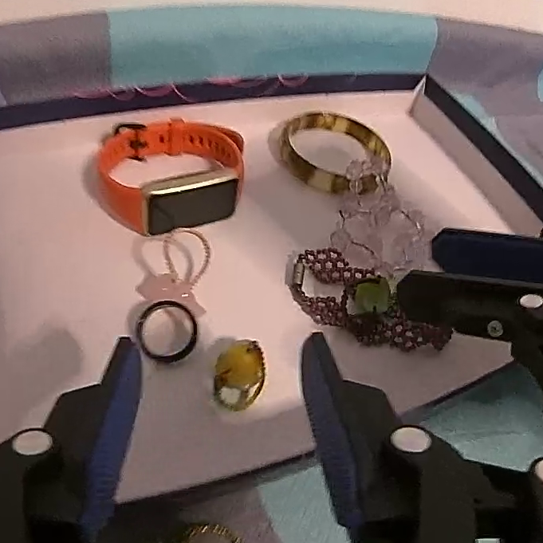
will need to grip the orange watch at (204, 197), how wide is it
Give it in meters. Answer in a sentence.

The breadth of the orange watch at (204, 197) is about 0.060 meters.

What distance separates the orange watch at (204, 197) from the camera? Give it in meters. Answer in a sentence.

Seen from the camera, the orange watch at (204, 197) lies at a depth of 0.203 meters.

